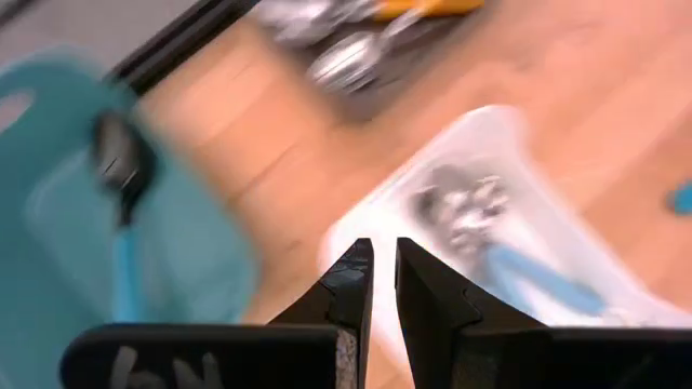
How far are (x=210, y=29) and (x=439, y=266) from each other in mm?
298

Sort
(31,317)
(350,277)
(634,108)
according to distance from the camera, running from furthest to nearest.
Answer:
(634,108) → (31,317) → (350,277)

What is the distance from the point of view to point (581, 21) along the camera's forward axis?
28.8 centimetres

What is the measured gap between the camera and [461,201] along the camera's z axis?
260 millimetres

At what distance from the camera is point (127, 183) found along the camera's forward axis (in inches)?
10.35

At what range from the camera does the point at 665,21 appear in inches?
11.20

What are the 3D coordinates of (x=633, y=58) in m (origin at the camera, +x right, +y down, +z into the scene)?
(0.231, -0.113, 0.281)

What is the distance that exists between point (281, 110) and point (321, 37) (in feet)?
0.216

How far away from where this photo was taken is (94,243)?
0.889 ft

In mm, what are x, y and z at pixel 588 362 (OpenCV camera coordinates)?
(24, 17, 35)

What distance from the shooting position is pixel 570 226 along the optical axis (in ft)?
0.864

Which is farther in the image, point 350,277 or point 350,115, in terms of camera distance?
point 350,115

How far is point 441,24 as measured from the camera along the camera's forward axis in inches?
10.92

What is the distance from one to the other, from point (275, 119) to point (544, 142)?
8.47 inches

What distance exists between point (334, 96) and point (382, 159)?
0.064m

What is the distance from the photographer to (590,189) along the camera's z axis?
268 mm
